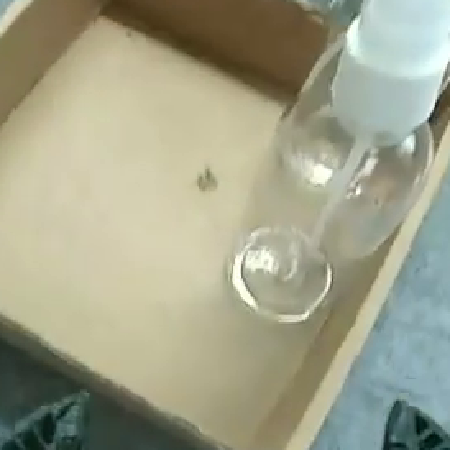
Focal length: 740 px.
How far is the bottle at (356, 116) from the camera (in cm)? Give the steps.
Physical size ≈ 3.4 cm
Endpoints: (302, 95), (432, 145)
Size in pixels = √((432 − 302)² + (145 − 95)²) = 139 px
Depth = focal length × physical size / size in pixels = 740 × 3.4 / 139 = 18.1 cm
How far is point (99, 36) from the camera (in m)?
0.298
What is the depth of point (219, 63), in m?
0.295
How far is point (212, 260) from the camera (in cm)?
26.3
